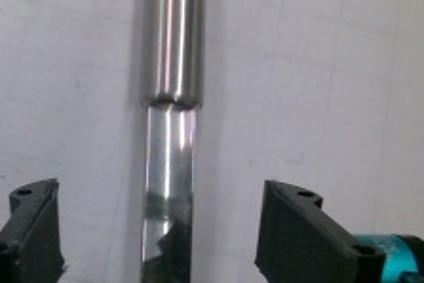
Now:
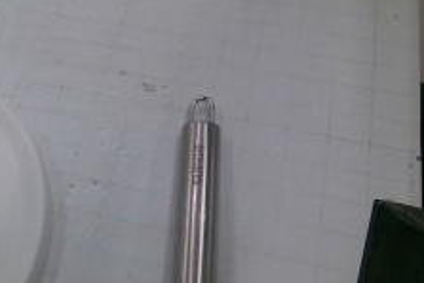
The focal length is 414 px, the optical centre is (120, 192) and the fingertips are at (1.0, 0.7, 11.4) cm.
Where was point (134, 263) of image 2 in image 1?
[83, 68]
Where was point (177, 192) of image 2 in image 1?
out of view
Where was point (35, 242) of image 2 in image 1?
out of view
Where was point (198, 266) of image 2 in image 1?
[178, 72]
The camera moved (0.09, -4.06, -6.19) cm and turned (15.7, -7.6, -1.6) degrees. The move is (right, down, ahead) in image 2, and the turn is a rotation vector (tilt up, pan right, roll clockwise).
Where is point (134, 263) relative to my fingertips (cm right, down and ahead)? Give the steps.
Match in image 1: (83, 68)
Lens distortion: small
With the camera's turn undone = (83, 68) rotated by (-15.7, 7.6, 1.6) degrees = (141, 185)
Parallax in y = 185 - 263 = -78 px
Pixels from centre = 185 - 192 = -7 px
Depth = (focal length · move down - pixels from centre · move ahead) / parallax = (414 · (-4.06) - (-7) · (-6.19)) / (-78) = (-1680.84 - 43.33) / (-78) = -1724.17 / (-78) = 22.1 cm
Right of the camera = (x - centre x) · depth / focal length = (134 - 120) · 22.1 / 414 = 0.7 cm
Down from the camera = (y - centre y) · depth / focal length = (263 - 192) · 22.1 / 414 = 3.8 cm
From the fingertips = (right, down, depth) - fingertips = (0.7, 3.8, 22.1) - (1.0, 0.7, 11.4) = (-0.3, 3.1, 10.7) cm
Between the fingers? no
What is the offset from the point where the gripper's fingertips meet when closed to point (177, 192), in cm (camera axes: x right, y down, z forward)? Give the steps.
Match in image 1: out of view, so can't triangulate
Depth ≈ 23.5 cm
Right of the camera = (x - centre x) · depth / focal length = (177 - 120) · 23.5 / 414 = 3.2 cm
Down from the camera = (y - centre y) · depth / focal length = (192 - 192) · 23.5 / 414 = 0.0 cm
From the fingertips = (right, down, depth) - fingertips = (3.2, 0.0, 23.5) - (1.0, 0.7, 11.4) = (2.2, -0.7, 12.1) cm
Between the fingers? no
